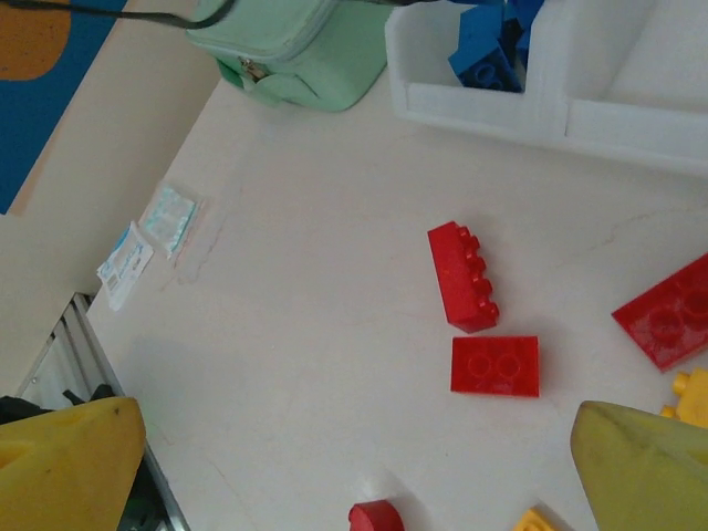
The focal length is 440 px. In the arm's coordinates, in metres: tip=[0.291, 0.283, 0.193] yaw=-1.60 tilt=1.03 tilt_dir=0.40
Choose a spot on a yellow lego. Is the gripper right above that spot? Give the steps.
Yellow lego: pixel (689, 386)
Going straight down, the gripper lands at: (549, 447)
Gap right in the image: about 0.065 m
Gap up in the image: about 0.021 m
Image right, in the arm's axes = (cos(yaw), sin(yaw)) = (cos(-1.60), sin(-1.60)) = (-0.029, -1.000)
Image up, in the arm's axes = (-sin(yaw), cos(yaw)) = (1.000, -0.029)
Move = gap right * image right + gap up * image up = 0.065 * (-0.029, -1.000) + 0.021 * (1.000, -0.029) = (0.019, -0.066) m
New position = tip + move = (0.291, 0.283) + (0.019, -0.066) = (0.310, 0.217) m
Distance to move = sqrt(0.019^2 + (-0.066)^2) = 0.069 m
Lined up (within 0.02 m)? 0.069 >= 0.02, so no
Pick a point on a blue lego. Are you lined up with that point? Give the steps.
Blue lego: pixel (480, 65)
Going straight down, the gripper lands at: (549, 447)
Gap right in the image: about 0.006 m, ignoring height (the point only appears left of the landing spot because of the viewpoint)
Gap up in the image: about 0.229 m
Image right, in the arm's axes = (cos(yaw), sin(yaw)) = (cos(-1.60), sin(-1.60)) = (-0.029, -1.000)
Image up, in the arm's axes = (-sin(yaw), cos(yaw)) = (1.000, -0.029)
Move = gap right * image right + gap up * image up = 0.006 * (-0.029, -1.000) + 0.229 * (1.000, -0.029) = (0.229, -0.013) m
New position = tip + move = (0.291, 0.283) + (0.229, -0.013) = (0.520, 0.270) m
Distance to move = sqrt(0.229^2 + (-0.013)^2) = 0.229 m
Lined up (within 0.02 m)? 0.229 >= 0.02, so no
